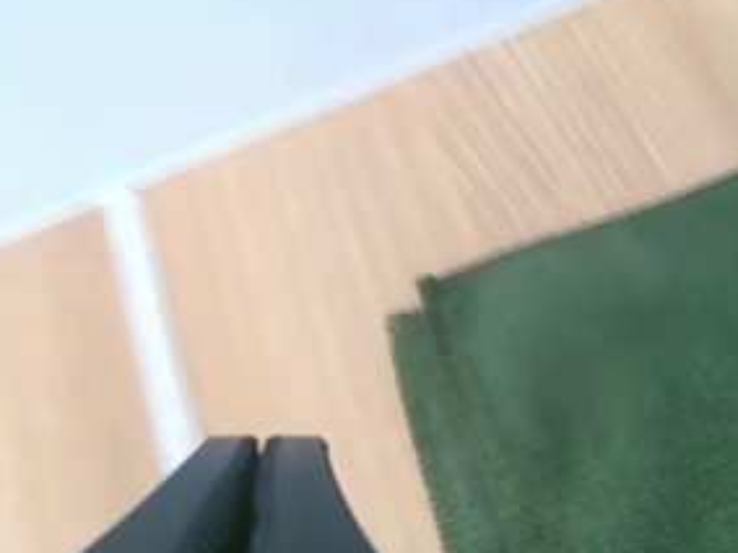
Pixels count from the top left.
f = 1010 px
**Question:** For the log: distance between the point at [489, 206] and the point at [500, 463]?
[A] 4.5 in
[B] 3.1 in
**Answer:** [B]

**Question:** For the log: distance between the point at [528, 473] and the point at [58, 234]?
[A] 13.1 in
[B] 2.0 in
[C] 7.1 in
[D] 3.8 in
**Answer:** [C]

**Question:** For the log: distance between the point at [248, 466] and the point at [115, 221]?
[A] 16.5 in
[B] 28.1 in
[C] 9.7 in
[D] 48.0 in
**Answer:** [C]

